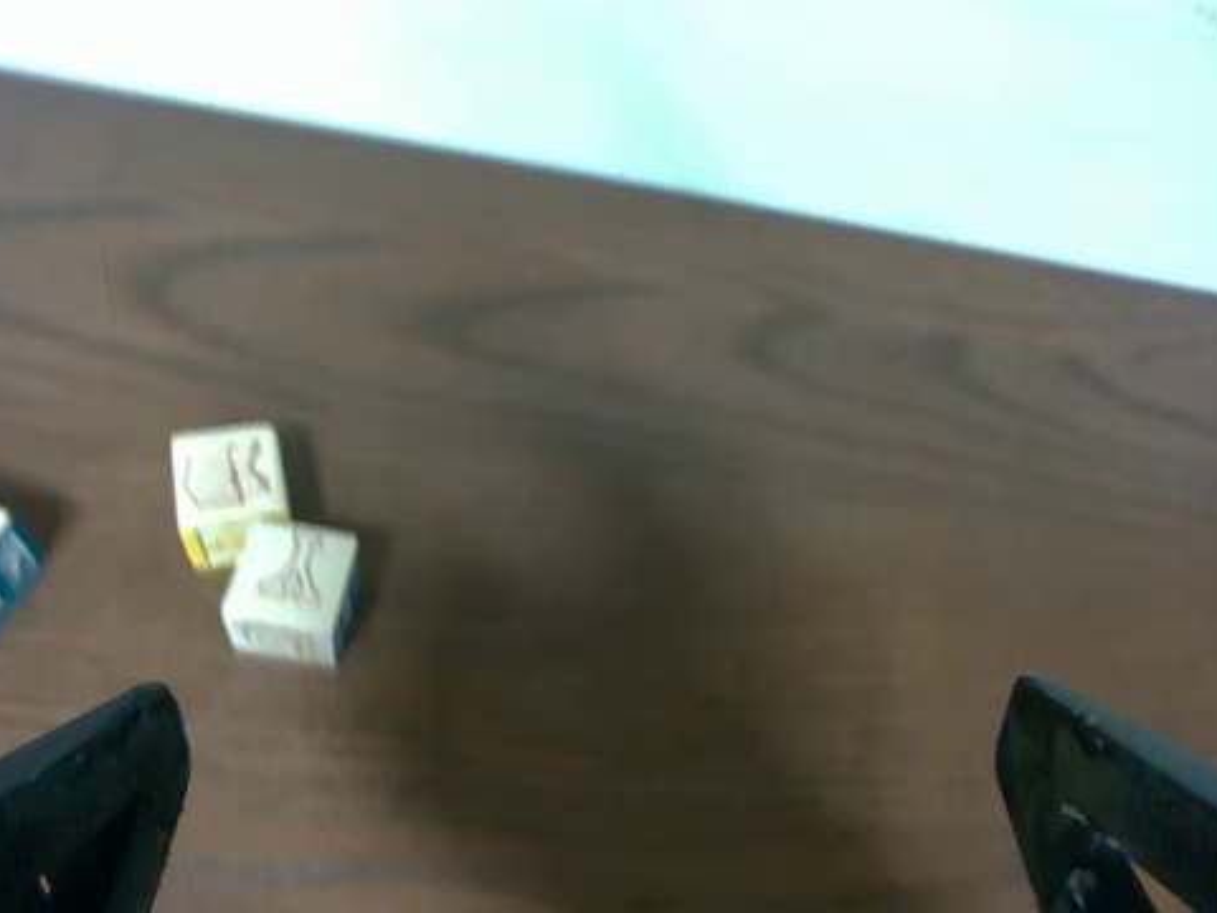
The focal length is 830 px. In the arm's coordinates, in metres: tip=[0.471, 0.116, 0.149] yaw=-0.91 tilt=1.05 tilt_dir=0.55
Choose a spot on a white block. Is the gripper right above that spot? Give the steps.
White block: pixel (292, 587)
Spot straight below the gripper: (462, 907)
Gap right in the image ≈ -0.056 m
Gap up in the image ≈ 0.073 m
Image right, in the arm's axes = (cos(yaw), sin(yaw)) = (cos(-0.91), sin(-0.91)) = (0.614, -0.790)
Image up, in the arm's axes = (-sin(yaw), cos(yaw)) = (0.790, 0.614)
Move = gap right × image right + gap up × image up = -0.056 × (0.614, -0.790) + 0.073 × (0.790, 0.614) = (0.023, 0.089) m
New position = tip + move = (0.471, 0.116) + (0.023, 0.089) = (0.494, 0.205) m
Distance to move = √(0.023² + 0.089²) = 0.092 m
Lined up (within 0.02 m)? 0.092 ≥ 0.02, so no
